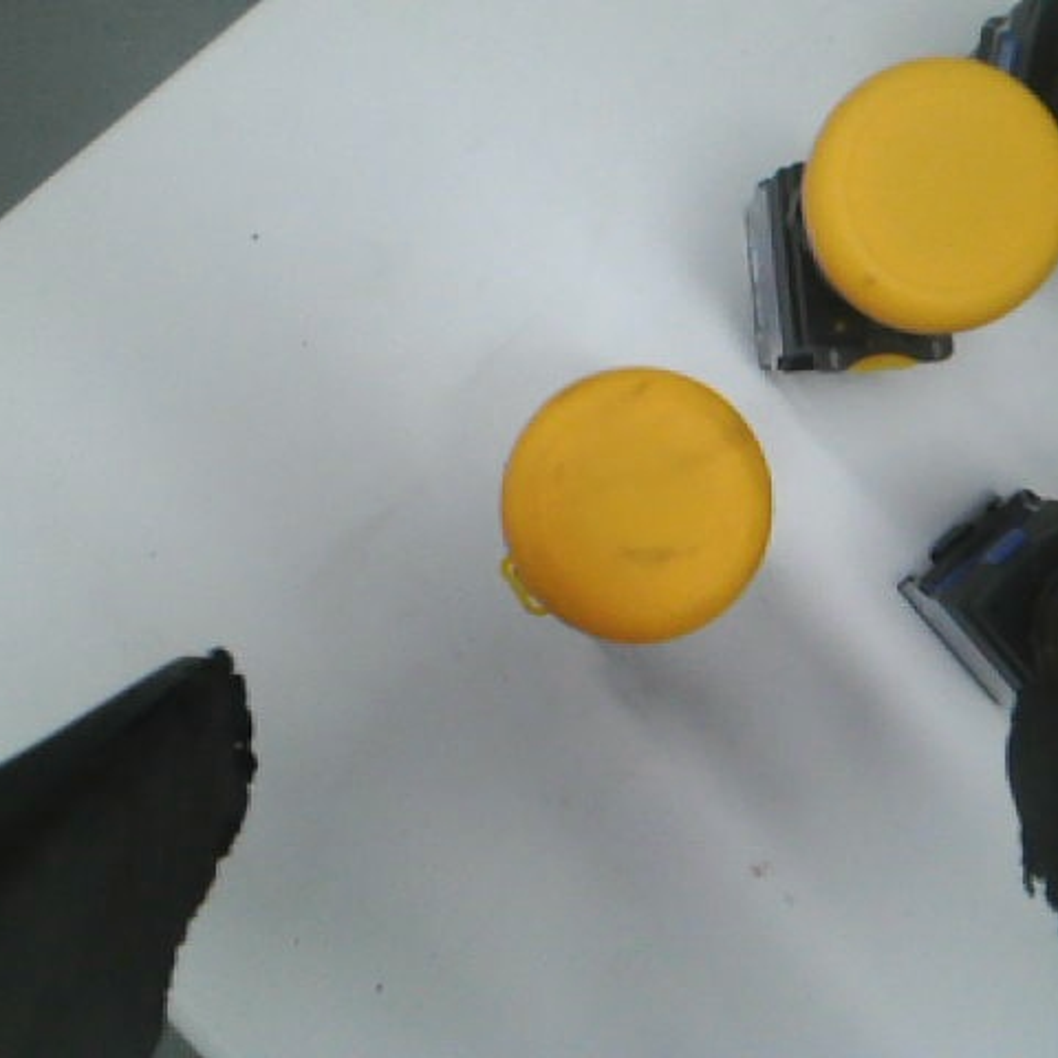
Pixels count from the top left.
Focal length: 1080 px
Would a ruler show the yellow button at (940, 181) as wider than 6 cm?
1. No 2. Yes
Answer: 1
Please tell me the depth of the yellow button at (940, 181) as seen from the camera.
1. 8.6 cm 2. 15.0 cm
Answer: 2
